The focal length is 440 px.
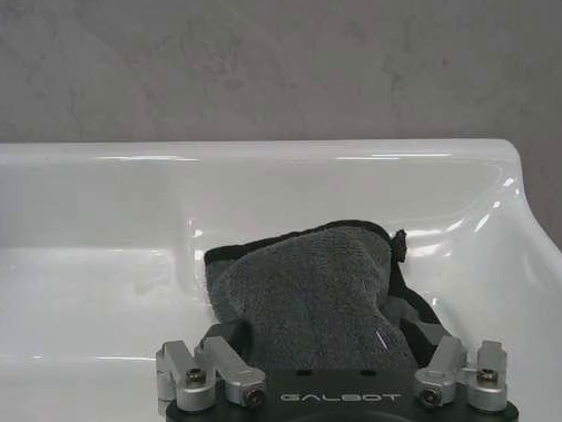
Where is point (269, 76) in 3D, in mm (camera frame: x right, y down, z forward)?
(-7, -82, 272)

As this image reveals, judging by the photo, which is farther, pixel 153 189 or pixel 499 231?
pixel 153 189

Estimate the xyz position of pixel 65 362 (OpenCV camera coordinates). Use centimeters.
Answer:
(-11.4, 8.0, 23.2)

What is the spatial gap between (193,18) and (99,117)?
3.49 inches

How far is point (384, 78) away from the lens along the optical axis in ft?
0.892

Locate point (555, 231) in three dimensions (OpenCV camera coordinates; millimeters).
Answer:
(218, 16, 331)

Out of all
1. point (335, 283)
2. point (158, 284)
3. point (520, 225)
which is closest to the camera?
point (335, 283)

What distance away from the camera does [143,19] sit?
25.7 centimetres

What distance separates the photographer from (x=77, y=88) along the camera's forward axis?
0.278 m

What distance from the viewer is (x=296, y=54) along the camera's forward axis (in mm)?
265

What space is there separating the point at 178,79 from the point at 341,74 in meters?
0.100

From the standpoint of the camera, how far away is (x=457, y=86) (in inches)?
10.79

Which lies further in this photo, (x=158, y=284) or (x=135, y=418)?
(x=158, y=284)

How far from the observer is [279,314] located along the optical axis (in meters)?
0.197

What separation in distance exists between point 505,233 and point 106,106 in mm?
257

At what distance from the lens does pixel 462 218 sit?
26.3 centimetres

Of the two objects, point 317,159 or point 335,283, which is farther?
point 317,159

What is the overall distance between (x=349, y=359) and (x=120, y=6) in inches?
8.89

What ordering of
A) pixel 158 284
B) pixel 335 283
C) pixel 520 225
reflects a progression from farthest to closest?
pixel 158 284
pixel 520 225
pixel 335 283

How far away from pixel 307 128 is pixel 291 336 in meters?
0.149

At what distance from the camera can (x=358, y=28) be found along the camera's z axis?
257mm

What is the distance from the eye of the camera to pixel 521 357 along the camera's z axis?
0.198 metres

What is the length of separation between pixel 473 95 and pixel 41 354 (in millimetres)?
297
